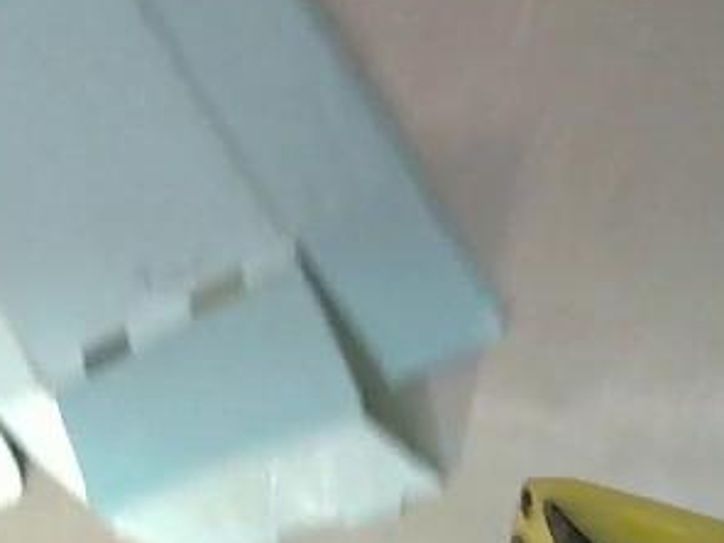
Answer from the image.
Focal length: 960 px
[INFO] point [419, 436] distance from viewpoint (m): 0.276
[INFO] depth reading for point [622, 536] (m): 0.084
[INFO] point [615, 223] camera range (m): 0.233
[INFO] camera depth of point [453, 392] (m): 0.266
